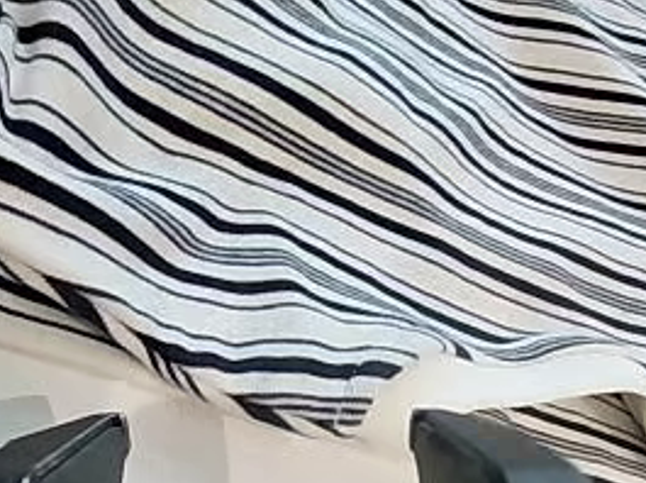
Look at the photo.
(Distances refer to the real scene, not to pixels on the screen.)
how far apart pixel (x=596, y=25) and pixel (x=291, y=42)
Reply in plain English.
That's roughly 181 millimetres.
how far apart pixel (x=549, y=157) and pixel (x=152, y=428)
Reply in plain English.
That's roughly 201 millimetres.
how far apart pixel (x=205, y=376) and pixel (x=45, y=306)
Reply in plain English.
That's roughly 35 millimetres.
